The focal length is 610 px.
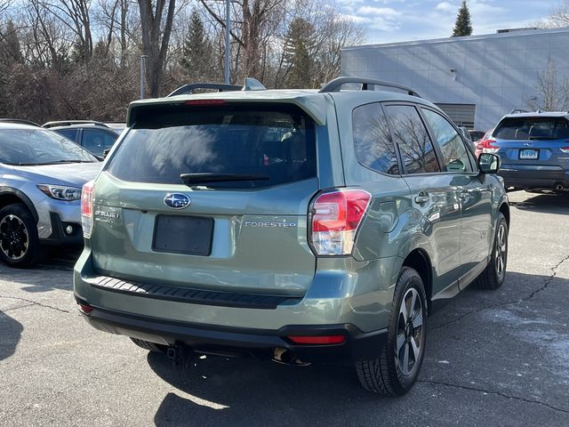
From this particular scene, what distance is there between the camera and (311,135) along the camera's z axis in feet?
10.5

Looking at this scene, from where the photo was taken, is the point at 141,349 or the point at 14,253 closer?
the point at 141,349

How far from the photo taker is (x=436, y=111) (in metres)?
4.89

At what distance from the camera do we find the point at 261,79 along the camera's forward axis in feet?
113

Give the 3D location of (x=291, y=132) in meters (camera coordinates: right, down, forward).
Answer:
(0.04, -0.43, 3.24)

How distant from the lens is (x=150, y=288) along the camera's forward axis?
10.9ft

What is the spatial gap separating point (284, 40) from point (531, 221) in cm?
3143

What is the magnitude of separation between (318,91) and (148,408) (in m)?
2.09

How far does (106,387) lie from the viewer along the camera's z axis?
381 cm

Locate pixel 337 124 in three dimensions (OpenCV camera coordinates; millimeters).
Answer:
(283, -474, 3258)

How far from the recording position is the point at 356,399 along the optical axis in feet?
12.0

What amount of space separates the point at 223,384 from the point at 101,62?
38.3 metres

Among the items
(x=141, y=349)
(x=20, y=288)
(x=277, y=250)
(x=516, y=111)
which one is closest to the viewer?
(x=277, y=250)

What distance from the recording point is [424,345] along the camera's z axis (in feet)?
13.0

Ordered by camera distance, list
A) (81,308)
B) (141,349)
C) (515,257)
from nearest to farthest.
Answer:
1. (81,308)
2. (141,349)
3. (515,257)

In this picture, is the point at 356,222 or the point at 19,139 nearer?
the point at 356,222

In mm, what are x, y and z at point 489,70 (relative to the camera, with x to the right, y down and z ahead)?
(12126, -8444, 36000)

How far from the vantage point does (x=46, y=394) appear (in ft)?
12.1

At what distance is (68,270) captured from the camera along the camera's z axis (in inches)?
271

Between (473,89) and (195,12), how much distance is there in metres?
22.0

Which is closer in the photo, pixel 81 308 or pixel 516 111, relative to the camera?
pixel 81 308

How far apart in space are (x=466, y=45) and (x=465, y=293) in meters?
33.7

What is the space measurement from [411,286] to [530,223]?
292 inches
